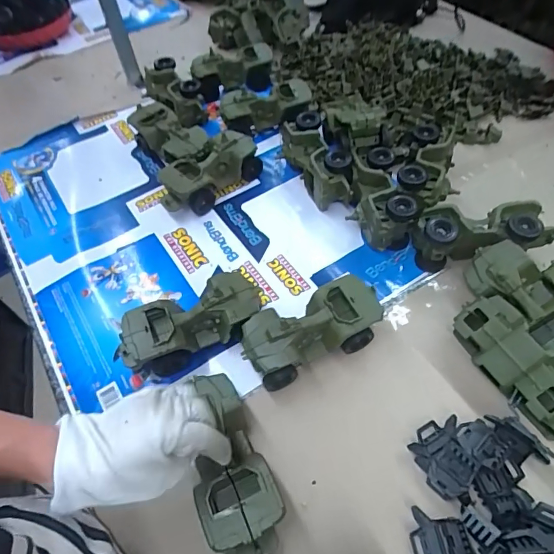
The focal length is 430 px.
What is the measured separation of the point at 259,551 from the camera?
41.8cm

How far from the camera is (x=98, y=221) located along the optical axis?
736 millimetres

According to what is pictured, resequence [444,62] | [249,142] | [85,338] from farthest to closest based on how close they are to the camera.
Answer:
[444,62], [249,142], [85,338]

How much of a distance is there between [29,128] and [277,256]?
81.9 cm

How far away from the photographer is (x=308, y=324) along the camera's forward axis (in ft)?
1.723

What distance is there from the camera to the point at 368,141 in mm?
704

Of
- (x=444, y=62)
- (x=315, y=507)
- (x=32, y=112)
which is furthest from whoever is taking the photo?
(x=32, y=112)

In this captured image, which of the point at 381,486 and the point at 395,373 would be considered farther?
the point at 395,373

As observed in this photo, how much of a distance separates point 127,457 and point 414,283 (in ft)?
1.493

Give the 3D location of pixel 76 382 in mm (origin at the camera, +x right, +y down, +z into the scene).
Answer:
(-270, 142, 579)

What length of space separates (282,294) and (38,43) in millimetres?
996

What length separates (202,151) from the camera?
737 mm

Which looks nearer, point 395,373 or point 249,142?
point 395,373

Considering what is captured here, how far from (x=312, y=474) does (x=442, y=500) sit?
14.2 centimetres

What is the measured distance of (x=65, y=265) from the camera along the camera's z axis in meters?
0.683

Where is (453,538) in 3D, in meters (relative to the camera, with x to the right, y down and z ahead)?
(0.177, 0.263, 0.433)

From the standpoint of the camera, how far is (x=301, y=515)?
18.49 inches

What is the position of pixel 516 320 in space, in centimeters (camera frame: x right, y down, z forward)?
(29.7, 5.3, 53.3)

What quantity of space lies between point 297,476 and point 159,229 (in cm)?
43.5

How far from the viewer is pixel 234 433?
49.0 cm

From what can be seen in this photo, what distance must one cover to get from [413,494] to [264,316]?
25.9cm

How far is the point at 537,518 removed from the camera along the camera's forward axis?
1.322 feet
